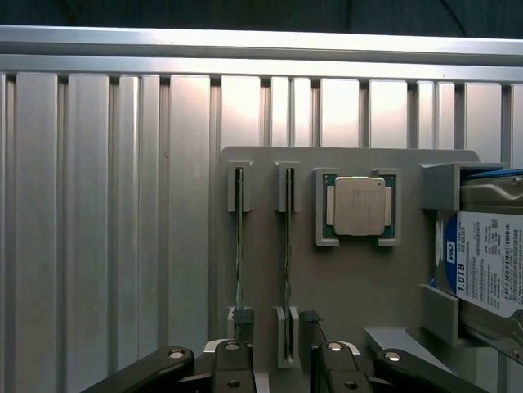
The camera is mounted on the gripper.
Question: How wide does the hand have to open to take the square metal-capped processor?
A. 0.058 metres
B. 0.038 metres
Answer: B.

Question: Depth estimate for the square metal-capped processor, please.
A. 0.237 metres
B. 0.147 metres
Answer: A.

